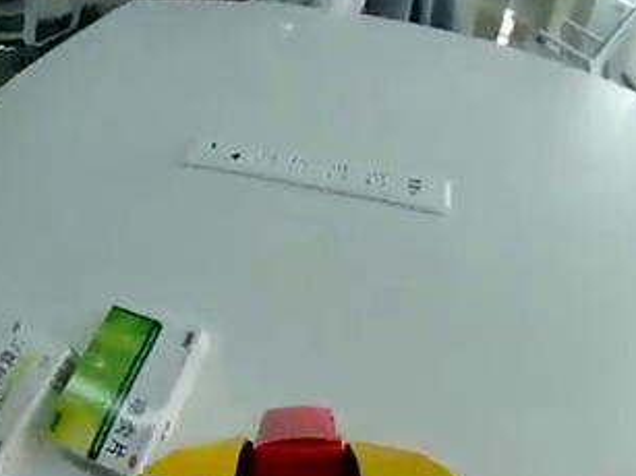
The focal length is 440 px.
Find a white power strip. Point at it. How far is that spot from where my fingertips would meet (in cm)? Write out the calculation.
Where the fingertips would meet: at (332, 430), depth ≈ 12.8 cm
White power strip: at (419, 191), depth ≈ 45.8 cm
Forward = object depth - fingertip depth = 45.8 - 12.8 = 33.0 cm
Right of the fingertips ≈ 12.1 cm
Down from the fingertips ≈ -12.0 cm
Total distance = √(forward² + right² + down²) = √(33.0² + 12.1² + (-12.0)²) = 37.1 cm
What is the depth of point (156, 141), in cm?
50.3
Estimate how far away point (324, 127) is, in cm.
53.3
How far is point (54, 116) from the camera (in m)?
0.546
